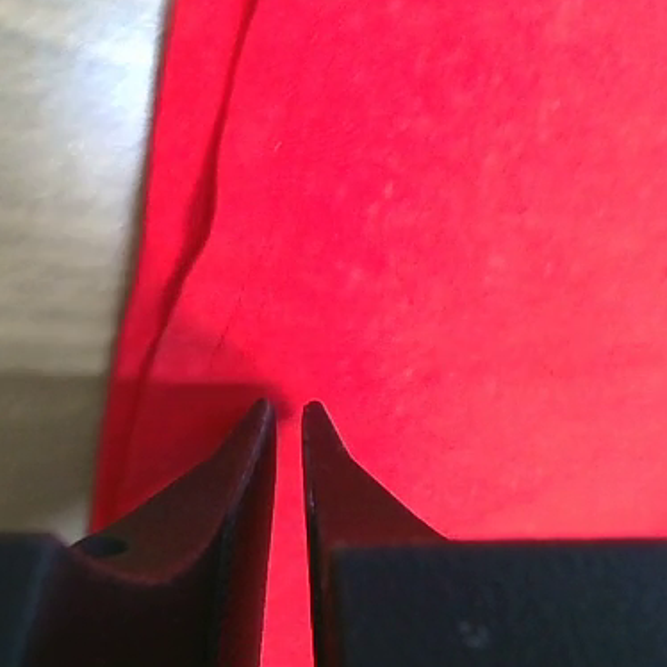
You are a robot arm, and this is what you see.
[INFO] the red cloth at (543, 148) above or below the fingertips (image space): above
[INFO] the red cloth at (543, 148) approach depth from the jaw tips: 6.7 centimeters
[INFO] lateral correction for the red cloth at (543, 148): right
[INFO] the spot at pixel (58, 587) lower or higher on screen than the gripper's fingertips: lower
